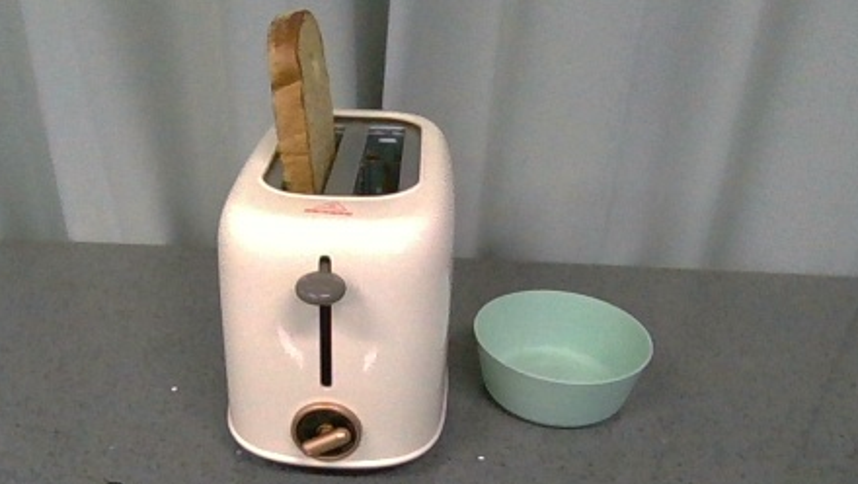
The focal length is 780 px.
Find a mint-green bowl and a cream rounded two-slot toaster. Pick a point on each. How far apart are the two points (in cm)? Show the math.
Mint-green bowl: at (566, 356), depth ≈ 57.0 cm
Cream rounded two-slot toaster: at (336, 278), depth ≈ 37.4 cm
Difference in the image plane ≈ 16.5 cm
Depth difference = 57.0 - 37.4 = 19.6 cm
Distance = √(difference in the image plane² + depth difference²) = √(16.5² + 19.6²) = 25.6 cm
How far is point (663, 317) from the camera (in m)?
0.652
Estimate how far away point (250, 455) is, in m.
0.479
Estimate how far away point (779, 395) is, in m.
0.553
